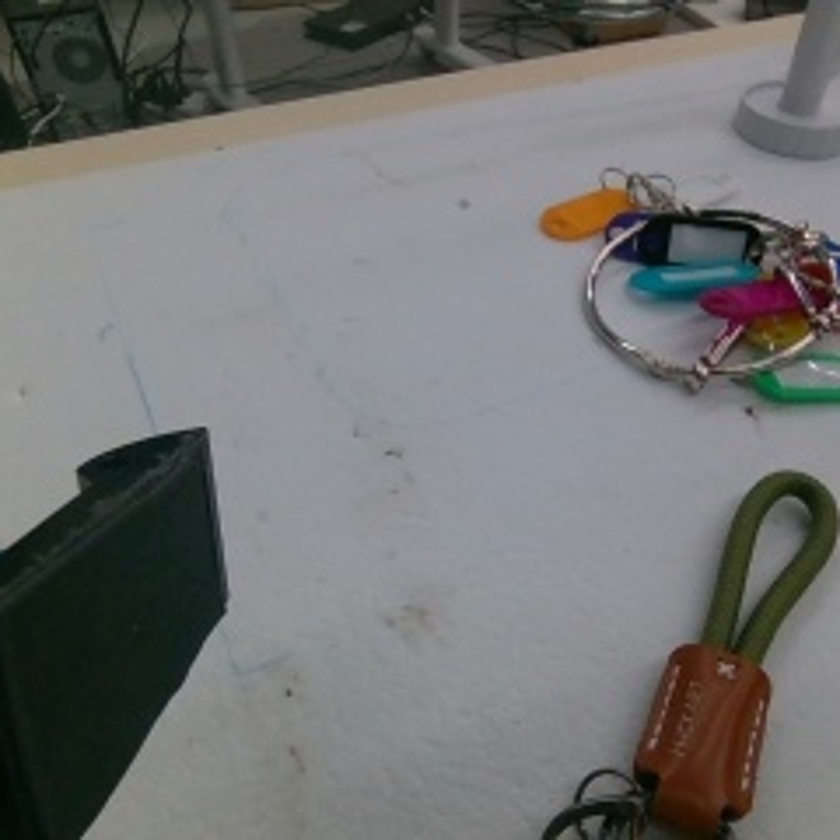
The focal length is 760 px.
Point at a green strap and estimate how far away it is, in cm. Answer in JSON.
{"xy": [782, 484], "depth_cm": 21.1}
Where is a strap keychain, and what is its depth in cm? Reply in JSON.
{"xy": [684, 792], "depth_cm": 14.8}
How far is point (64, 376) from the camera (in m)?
0.24
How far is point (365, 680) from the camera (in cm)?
17.4
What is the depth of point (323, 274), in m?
0.28
